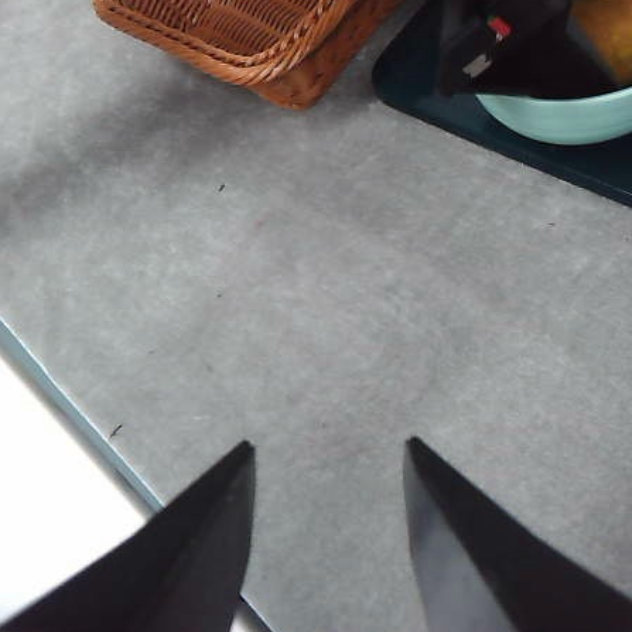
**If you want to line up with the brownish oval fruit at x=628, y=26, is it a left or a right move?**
Right.

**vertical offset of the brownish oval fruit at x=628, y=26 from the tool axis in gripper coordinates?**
86mm up.

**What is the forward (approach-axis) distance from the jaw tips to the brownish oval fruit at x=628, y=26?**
207mm.

